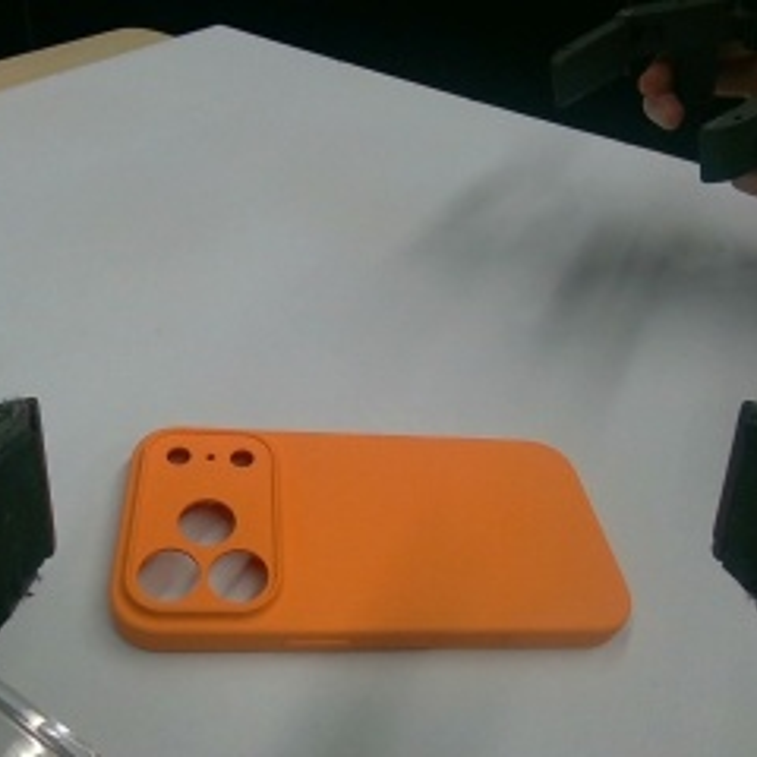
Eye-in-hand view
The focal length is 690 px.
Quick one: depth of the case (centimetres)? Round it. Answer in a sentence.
Looking through the camera, the case is about 21 cm away.
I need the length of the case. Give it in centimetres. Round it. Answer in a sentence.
The estimate for the length of the case is 15 cm.
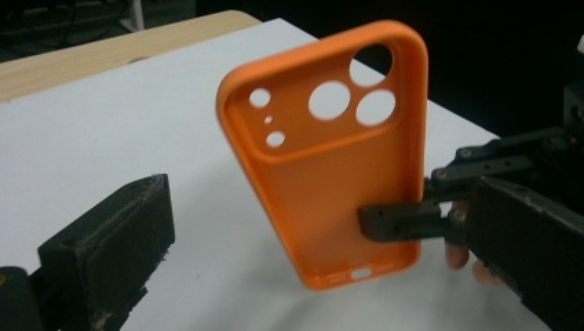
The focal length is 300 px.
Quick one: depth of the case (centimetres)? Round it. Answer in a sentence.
Looking through the camera, the case is about 14 cm away.
